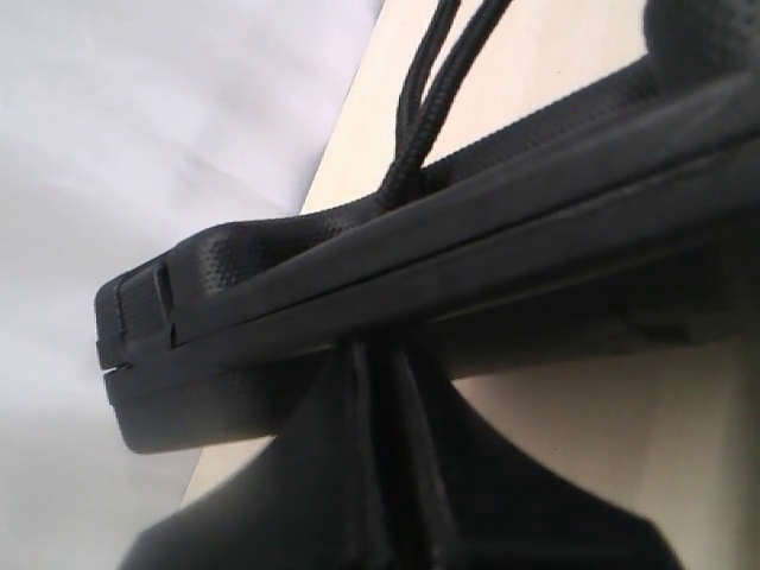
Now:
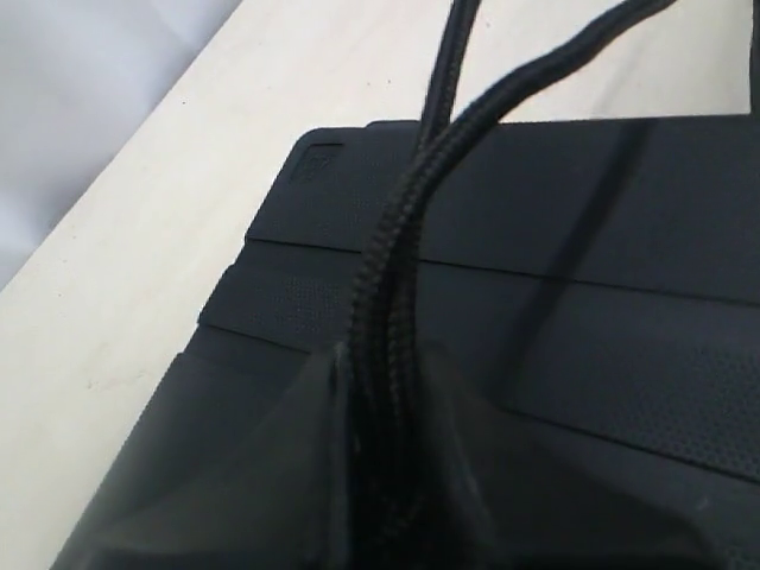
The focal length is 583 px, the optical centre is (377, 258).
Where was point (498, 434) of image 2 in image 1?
on the gripper
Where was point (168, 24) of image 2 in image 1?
[268, 201]
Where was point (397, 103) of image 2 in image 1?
hidden
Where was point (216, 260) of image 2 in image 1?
hidden
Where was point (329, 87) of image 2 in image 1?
hidden
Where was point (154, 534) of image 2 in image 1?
on the gripper
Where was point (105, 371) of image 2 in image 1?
hidden
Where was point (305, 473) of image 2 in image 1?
on the gripper
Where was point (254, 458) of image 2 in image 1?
on the gripper
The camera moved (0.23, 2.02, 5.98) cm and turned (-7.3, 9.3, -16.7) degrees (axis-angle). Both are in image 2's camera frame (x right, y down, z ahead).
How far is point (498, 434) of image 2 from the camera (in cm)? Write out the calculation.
Match in image 1: it moves with the camera, so can't triangulate
Estimated depth ≈ 7.8 cm
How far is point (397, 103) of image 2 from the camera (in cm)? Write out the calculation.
Match in image 1: hidden, so can't triangulate
Estimated depth ≈ 32.8 cm
